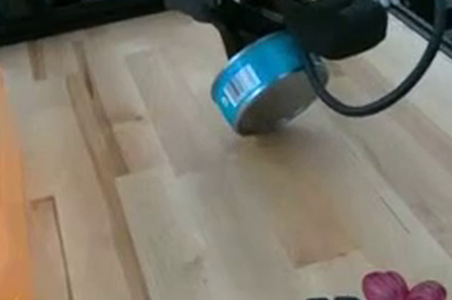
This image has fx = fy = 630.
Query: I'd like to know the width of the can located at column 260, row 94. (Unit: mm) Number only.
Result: 68
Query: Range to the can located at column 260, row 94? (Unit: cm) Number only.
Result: 43.9
